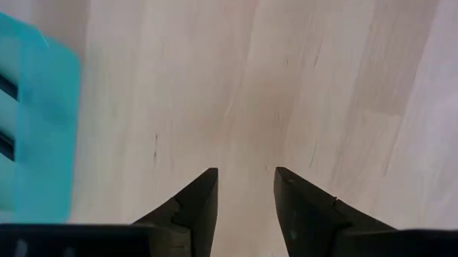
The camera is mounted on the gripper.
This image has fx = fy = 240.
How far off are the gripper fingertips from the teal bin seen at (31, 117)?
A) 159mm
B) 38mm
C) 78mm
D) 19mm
A

